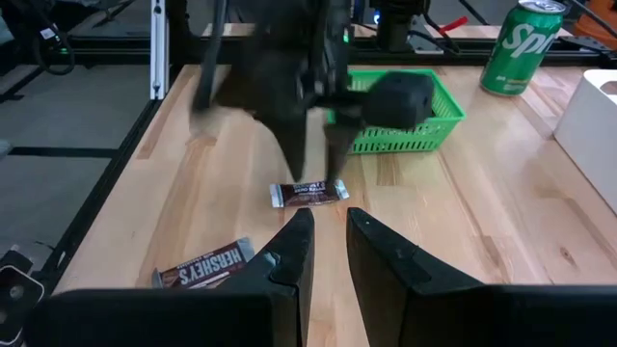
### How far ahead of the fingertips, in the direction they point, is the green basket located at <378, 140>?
about 250 millimetres

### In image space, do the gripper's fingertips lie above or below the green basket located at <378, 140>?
below

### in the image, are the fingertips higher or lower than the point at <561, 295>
higher

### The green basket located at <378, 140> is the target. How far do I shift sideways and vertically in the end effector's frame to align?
right: 71 millimetres; down: 37 millimetres

